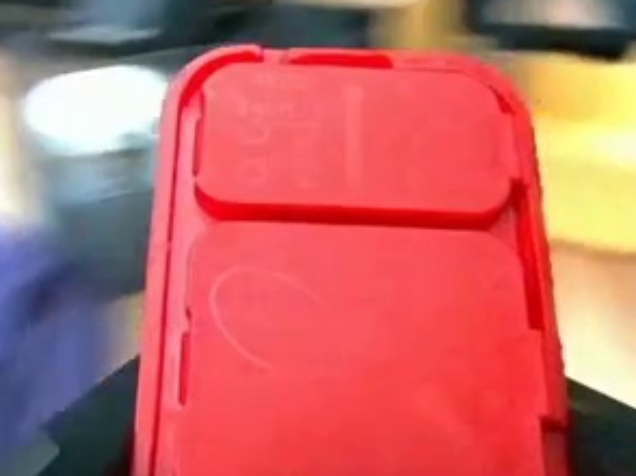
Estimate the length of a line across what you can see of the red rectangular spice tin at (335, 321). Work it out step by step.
True size ≈ 4.6 cm
Opposite edges: (144, 315), (554, 328)
Apparent size = √((554 - 144)² + (328 - 315)²) = 410 px
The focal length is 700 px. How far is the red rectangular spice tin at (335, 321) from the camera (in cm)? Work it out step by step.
Depth = focal length × true size / apparent size = 700 × 4.6 / 410 = 7.9 cm
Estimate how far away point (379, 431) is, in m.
0.072
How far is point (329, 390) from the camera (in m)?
0.073
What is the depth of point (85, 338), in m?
0.337
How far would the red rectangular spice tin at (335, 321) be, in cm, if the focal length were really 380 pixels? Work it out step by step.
Depth = focal length × true size / apparent size = 380 × 4.6 / 410 = 4.3 cm
